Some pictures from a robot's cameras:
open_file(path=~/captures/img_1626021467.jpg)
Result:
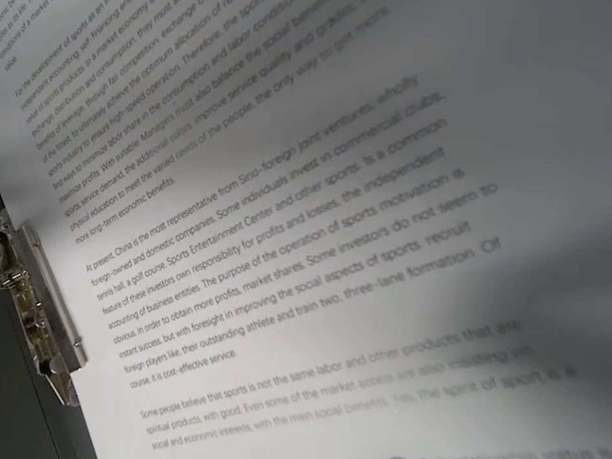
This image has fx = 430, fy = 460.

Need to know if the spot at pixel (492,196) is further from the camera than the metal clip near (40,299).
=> no
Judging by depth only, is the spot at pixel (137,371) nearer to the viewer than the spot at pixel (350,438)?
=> no
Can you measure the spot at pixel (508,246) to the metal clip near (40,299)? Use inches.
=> Close to 7.3 inches.
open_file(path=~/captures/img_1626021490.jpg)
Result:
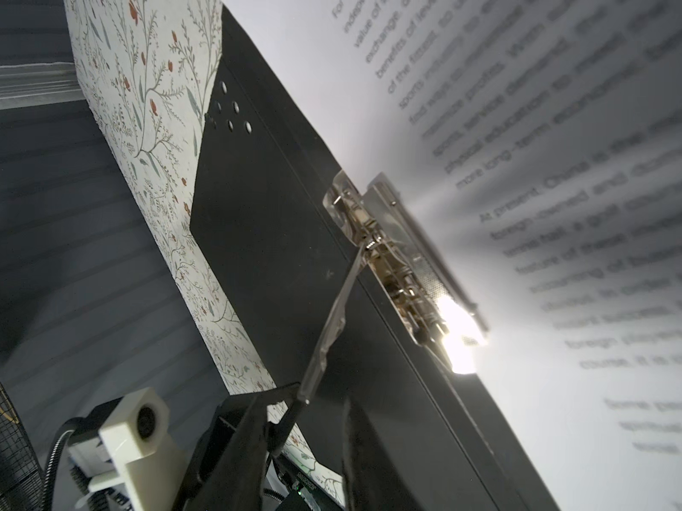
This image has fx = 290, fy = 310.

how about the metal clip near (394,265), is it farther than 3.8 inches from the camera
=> yes
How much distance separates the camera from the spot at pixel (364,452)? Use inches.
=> That's 2.8 inches.
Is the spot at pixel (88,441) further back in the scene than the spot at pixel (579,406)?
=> yes
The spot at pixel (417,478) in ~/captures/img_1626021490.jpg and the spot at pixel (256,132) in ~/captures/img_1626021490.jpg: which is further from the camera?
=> Probably the spot at pixel (417,478) in ~/captures/img_1626021490.jpg.
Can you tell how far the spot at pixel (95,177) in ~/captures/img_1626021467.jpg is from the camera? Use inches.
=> I'd say 6.8 inches.
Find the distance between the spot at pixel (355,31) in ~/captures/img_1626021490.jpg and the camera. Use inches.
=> It's roughly 4.2 inches from the lens.
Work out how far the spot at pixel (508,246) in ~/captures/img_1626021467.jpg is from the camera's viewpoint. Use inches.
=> Around 5.3 inches.
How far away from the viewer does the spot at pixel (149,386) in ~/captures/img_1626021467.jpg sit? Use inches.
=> The camera is 7.0 inches from the spot at pixel (149,386) in ~/captures/img_1626021467.jpg.
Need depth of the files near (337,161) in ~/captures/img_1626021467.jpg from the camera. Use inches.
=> Estimated at 5.7 inches.
